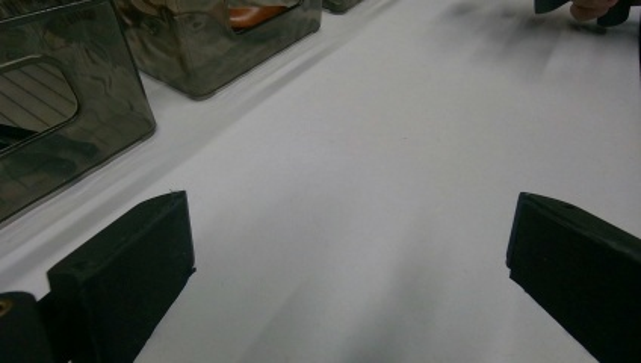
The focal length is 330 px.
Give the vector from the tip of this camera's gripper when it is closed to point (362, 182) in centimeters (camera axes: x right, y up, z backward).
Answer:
(1.3, 0.7, -6.9)

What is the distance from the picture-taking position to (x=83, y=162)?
6.63 inches

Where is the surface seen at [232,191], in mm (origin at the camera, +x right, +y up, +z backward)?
(-47, -5, -172)

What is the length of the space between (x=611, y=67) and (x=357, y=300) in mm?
322

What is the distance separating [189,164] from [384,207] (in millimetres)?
110

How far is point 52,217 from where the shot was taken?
0.508 ft

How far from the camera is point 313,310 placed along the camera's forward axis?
0.135 meters

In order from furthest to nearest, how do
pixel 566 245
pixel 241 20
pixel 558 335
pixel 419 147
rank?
pixel 241 20 → pixel 419 147 → pixel 558 335 → pixel 566 245

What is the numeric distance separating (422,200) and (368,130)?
0.198 ft

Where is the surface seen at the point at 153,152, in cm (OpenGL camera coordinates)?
(-9.6, 1.7, -18.7)

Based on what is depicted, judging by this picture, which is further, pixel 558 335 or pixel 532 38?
pixel 532 38

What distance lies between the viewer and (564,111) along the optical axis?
240 millimetres

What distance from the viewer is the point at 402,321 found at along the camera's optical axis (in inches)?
5.31

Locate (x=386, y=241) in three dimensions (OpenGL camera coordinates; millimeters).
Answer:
(32, -29, -159)

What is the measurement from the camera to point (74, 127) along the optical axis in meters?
0.156

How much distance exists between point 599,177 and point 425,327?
155 mm

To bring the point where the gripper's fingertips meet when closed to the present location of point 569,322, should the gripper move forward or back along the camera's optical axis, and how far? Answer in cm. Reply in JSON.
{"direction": "back", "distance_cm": 4.3}

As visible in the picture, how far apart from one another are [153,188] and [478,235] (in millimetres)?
169

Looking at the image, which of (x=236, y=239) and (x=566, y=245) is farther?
(x=236, y=239)

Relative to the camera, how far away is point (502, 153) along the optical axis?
0.676 feet

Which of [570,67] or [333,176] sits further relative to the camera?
[570,67]

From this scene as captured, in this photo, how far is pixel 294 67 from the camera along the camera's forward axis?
0.254 m

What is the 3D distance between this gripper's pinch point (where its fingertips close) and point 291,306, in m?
0.054

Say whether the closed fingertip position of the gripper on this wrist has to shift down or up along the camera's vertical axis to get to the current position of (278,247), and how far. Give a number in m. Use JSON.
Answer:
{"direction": "down", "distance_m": 0.023}

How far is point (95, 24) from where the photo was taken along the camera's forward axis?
14.4 cm

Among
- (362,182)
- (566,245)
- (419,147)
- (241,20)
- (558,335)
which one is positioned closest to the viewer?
(566,245)

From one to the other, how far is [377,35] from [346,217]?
20.4 centimetres
